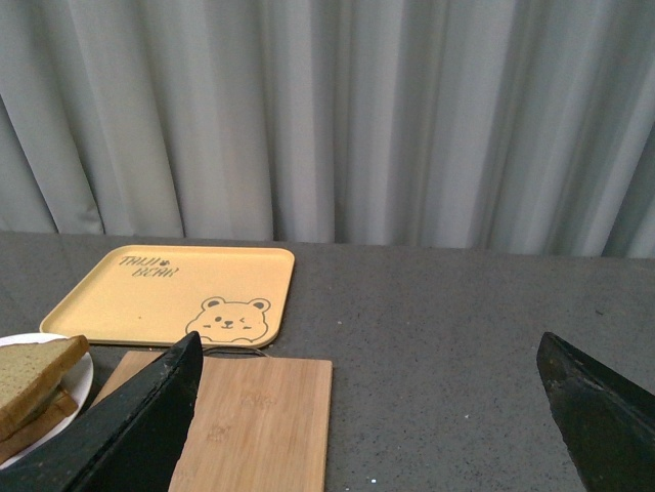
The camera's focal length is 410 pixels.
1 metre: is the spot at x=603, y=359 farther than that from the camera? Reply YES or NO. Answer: NO
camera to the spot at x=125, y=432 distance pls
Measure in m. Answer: 0.068 metres
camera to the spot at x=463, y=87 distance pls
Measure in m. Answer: 0.599 metres
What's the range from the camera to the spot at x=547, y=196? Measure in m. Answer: 0.655 metres
